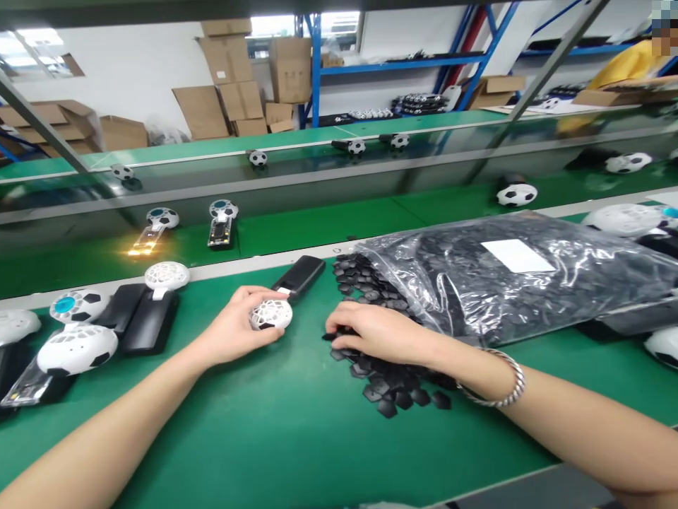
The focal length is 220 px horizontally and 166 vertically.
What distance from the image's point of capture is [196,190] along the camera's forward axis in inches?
23.15

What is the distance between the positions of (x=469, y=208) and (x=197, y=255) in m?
0.65

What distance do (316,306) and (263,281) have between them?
0.343 ft

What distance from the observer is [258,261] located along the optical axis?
402 millimetres

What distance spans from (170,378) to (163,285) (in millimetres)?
181

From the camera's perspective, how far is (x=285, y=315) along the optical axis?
0.28 meters

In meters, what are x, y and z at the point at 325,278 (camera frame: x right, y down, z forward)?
(-0.025, 0.055, 0.377)

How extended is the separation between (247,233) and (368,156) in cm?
70.1

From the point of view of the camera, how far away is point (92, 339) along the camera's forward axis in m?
0.19

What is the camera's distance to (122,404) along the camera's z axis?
0.16 m

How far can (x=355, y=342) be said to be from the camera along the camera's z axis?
10.59 inches

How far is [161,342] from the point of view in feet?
0.83

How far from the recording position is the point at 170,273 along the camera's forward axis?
29.3 cm

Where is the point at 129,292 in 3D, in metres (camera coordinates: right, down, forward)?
(-0.324, 0.080, 0.282)

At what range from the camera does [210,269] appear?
370mm

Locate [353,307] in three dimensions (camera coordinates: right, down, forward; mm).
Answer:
(15, 86, 284)
